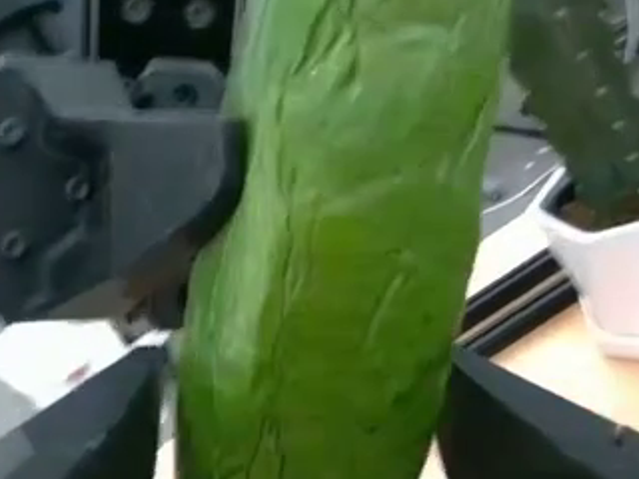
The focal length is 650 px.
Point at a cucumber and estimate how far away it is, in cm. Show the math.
Position in the image: (328, 286)
Endpoints: (225, 229), (466, 277)
Apparent size = √((466 − 225)² + (277 − 229)²) = 246 px
Actual size ≈ 3.3 cm
Depth = focal length × actual size ÷ apparent size = 650 × 3.3 ÷ 246 = 8.7 cm
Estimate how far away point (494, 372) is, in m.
0.092
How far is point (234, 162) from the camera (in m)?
0.089
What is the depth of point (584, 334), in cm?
57.3
